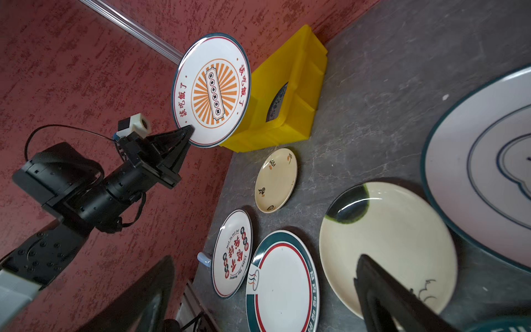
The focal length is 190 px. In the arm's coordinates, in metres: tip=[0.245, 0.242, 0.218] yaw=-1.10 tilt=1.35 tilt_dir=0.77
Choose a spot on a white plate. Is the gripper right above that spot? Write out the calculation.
White plate: pixel (390, 226)
Going straight down, the gripper lands at: (422, 301)
Gap right in the image: about 0.000 m
Gap up in the image: about 0.073 m
Image right, in the arm's axes = (cos(yaw), sin(yaw)) = (cos(-1.10), sin(-1.10)) = (0.454, -0.891)
Image up, in the arm's axes = (-sin(yaw), cos(yaw)) = (0.891, 0.454)
Move = gap right * image right + gap up * image up = 0.000 * (0.454, -0.891) + 0.073 * (0.891, 0.454) = (0.065, 0.033) m
Goal = tip + move = (0.245, 0.242) + (0.065, 0.033) = (0.310, 0.275) m
Distance to move = sqrt(0.065^2 + 0.033^2) = 0.073 m
Lined up (within 0.02 m)? 0.073 >= 0.02, so no
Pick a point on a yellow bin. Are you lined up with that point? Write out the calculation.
Yellow bin: pixel (296, 66)
Going straight down, the gripper lands at: (422, 301)
Gap right in the image: about -0.004 m
Gap up in the image: about 0.375 m
Image right, in the arm's axes = (cos(yaw), sin(yaw)) = (cos(-1.10), sin(-1.10)) = (0.454, -0.891)
Image up, in the arm's axes = (-sin(yaw), cos(yaw)) = (0.891, 0.454)
Move = gap right * image right + gap up * image up = -0.004 * (0.454, -0.891) + 0.375 * (0.891, 0.454) = (0.332, 0.174) m
Goal = tip + move = (0.245, 0.242) + (0.332, 0.174) = (0.577, 0.416) m
Distance to move = sqrt(0.332^2 + 0.174^2) = 0.375 m
Lined up (within 0.02 m)? 0.375 >= 0.02, so no
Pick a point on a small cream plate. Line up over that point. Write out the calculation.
Small cream plate: pixel (277, 175)
Going straight down, the gripper lands at: (422, 301)
Gap right in the image: about -0.187 m
Gap up in the image: about 0.261 m
Image right, in the arm's axes = (cos(yaw), sin(yaw)) = (cos(-1.10), sin(-1.10)) = (0.454, -0.891)
Image up, in the arm's axes = (-sin(yaw), cos(yaw)) = (0.891, 0.454)
Move = gap right * image right + gap up * image up = -0.187 * (0.454, -0.891) + 0.261 * (0.891, 0.454) = (0.148, 0.285) m
Goal = tip + move = (0.245, 0.242) + (0.148, 0.285) = (0.393, 0.527) m
Distance to move = sqrt(0.148^2 + 0.285^2) = 0.321 m
Lined up already (within 0.02 m)? 0.321 >= 0.02, so no
